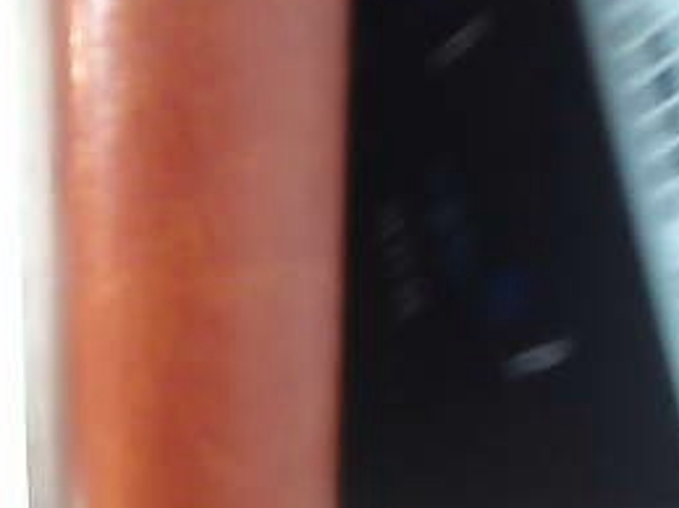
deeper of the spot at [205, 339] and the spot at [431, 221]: the spot at [431, 221]
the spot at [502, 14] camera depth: 0.131 meters
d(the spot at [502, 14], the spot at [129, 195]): 0.061 meters
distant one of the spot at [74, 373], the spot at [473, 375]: the spot at [473, 375]
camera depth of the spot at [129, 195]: 0.082 meters
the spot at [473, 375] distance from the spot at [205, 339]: 0.069 meters
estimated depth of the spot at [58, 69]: 0.084 meters
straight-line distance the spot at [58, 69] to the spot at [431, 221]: 0.072 meters
